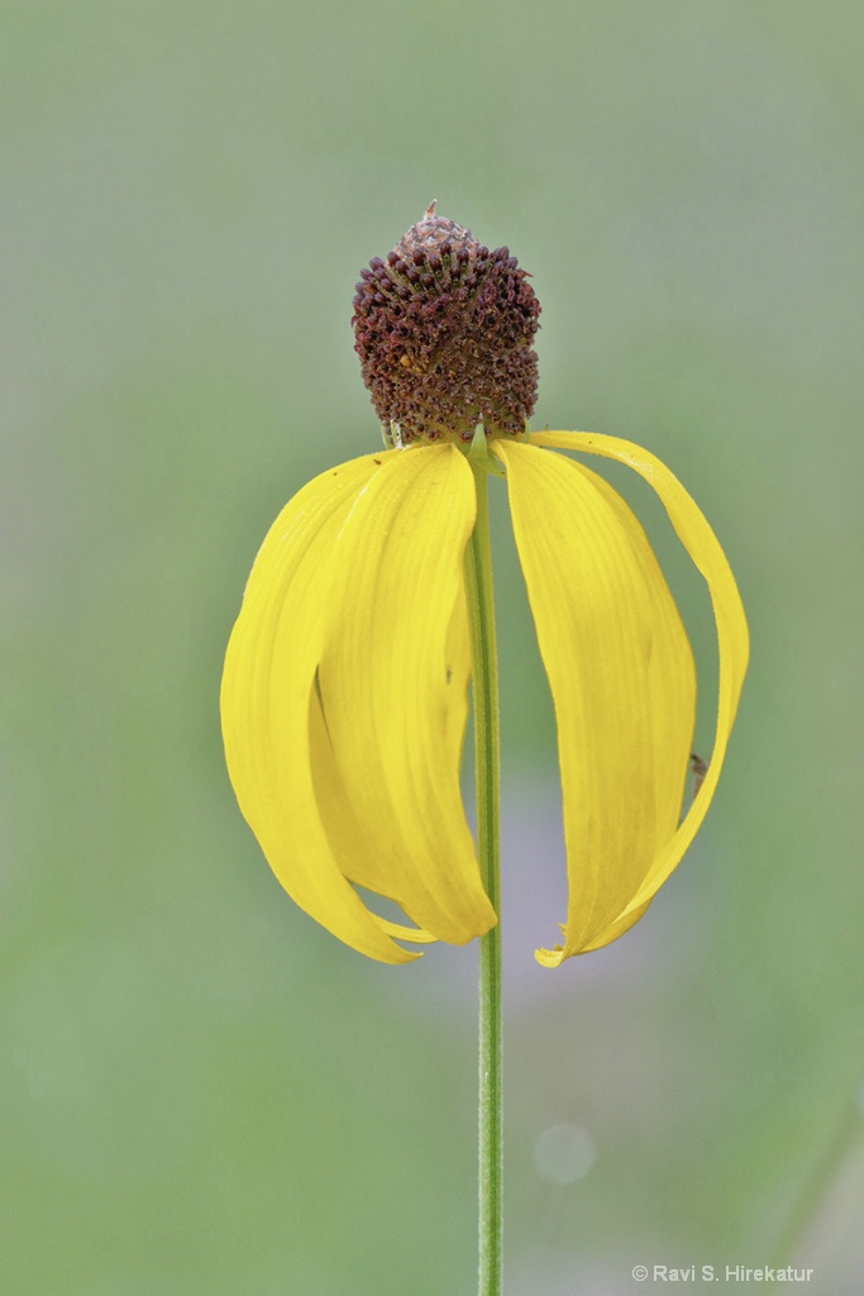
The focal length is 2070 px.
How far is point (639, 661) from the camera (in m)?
0.154
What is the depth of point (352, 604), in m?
0.152
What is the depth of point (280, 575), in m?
0.158
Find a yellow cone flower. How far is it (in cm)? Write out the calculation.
Location: (409, 654)
Edges: (461, 229), (466, 939)
Apparent span = √((466 - 461)² + (939 - 229)²) = 710 px
Physical span ≈ 5.3 cm
Distance = focal length × physical span / apparent span = 2070 × 5.3 / 710 = 15.5 cm
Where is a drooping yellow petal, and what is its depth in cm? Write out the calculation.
Location: (724, 630)
Edges: (650, 899), (658, 460)
Apparent span = √((658 - 650)² + (899 - 460)²) = 439 px
Physical span ≈ 3.3 cm
Distance = focal length × physical span / apparent span = 2070 × 3.3 / 439 = 15.6 cm
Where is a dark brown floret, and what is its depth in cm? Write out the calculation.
Location: (447, 336)
Edges: (426, 211), (463, 439)
Apparent span = √((463 - 426)² + (439 - 211)²) = 231 px
Physical span ≈ 1.9 cm
Distance = focal length × physical span / apparent span = 2070 × 1.9 / 231 = 17.0 cm
